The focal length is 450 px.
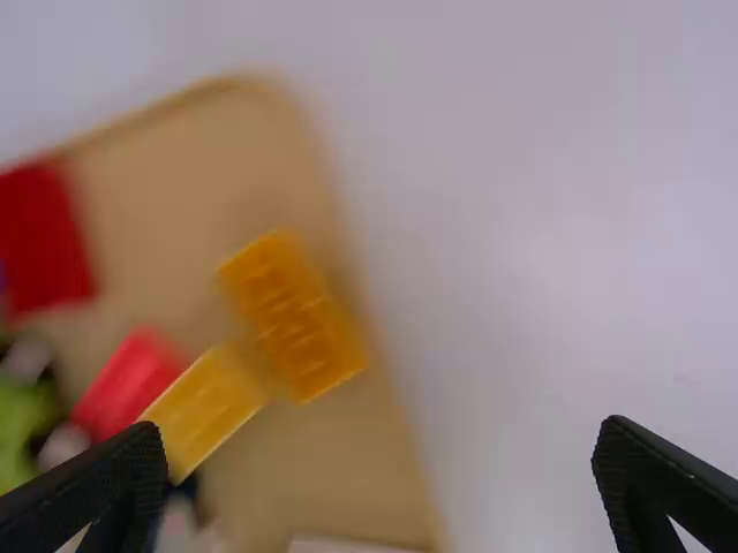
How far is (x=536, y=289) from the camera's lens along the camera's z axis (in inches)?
7.17

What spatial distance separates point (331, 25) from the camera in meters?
0.188

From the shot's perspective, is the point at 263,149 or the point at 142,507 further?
the point at 263,149

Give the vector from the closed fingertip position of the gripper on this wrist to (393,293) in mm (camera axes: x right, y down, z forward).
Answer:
(6, -29, 97)

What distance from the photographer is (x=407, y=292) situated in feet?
0.625

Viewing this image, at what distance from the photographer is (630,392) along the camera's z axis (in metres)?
0.179

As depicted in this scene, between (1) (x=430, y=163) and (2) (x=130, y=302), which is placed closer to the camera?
(1) (x=430, y=163)

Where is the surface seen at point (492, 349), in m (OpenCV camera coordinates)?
(0.047, 0.029, 0.187)

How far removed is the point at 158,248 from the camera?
0.672 feet

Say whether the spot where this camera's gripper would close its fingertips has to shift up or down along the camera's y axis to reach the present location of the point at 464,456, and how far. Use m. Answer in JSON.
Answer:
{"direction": "down", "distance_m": 0.041}

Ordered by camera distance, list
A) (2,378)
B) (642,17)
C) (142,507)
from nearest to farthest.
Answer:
1. (142,507)
2. (642,17)
3. (2,378)

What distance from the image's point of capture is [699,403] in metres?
0.175

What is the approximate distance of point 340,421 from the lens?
7.75 inches

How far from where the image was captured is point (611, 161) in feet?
0.572

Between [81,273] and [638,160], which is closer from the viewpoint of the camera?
[638,160]

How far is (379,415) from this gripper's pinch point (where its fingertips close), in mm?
102

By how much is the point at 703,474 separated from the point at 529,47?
6.44 inches

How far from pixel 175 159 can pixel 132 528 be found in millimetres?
160

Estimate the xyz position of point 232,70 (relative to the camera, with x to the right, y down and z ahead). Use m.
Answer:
(-0.064, -0.092, 0.197)

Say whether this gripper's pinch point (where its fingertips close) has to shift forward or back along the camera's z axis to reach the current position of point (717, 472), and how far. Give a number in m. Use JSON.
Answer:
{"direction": "back", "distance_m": 0.027}

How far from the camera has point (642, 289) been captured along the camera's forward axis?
17.6 centimetres

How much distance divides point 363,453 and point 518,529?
7.3 centimetres

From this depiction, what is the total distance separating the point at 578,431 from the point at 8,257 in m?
0.254

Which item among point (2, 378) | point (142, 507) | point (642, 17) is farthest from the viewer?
point (2, 378)

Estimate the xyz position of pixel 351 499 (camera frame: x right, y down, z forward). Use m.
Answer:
(-0.012, 0.097, 0.199)

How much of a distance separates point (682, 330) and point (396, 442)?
124 mm

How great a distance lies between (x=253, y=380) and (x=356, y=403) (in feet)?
0.152
